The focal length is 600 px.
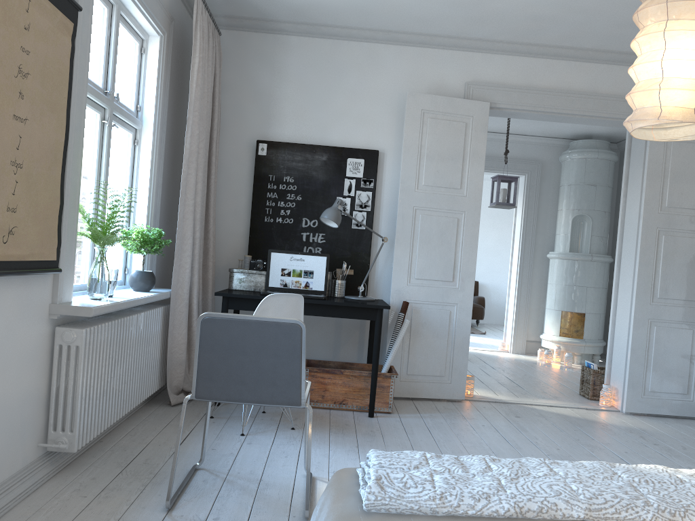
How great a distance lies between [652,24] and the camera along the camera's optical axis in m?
2.12

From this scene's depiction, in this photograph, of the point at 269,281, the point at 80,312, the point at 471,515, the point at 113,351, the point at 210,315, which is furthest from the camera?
the point at 269,281

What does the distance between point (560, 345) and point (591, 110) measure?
3.44 metres

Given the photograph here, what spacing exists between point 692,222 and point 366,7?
9.86 feet

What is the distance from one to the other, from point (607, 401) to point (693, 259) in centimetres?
132

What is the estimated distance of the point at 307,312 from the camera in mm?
4017

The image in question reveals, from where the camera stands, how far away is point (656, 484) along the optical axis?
1.30 m

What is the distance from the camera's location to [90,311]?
258 cm

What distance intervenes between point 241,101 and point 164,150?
96 cm

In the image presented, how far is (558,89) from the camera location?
185 inches

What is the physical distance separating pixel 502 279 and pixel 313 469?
947 centimetres

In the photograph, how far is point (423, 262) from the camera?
15.1 feet

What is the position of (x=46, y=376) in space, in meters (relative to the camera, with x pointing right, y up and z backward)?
(-1.30, -0.45, -2.60)

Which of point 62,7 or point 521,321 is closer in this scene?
point 62,7

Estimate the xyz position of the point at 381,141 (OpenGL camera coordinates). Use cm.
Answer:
(27, 102, -473)

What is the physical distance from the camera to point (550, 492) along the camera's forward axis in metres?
1.23

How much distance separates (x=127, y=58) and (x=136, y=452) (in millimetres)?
2270

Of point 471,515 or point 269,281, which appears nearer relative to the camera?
point 471,515

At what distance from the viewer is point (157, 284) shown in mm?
4159

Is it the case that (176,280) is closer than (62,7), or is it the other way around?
(62,7)

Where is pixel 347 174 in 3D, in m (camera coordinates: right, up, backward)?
(0.00, 0.76, -4.67)

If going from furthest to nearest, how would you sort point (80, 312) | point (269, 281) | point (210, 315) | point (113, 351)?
point (269, 281) > point (113, 351) > point (80, 312) > point (210, 315)

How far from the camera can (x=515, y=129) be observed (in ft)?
24.5
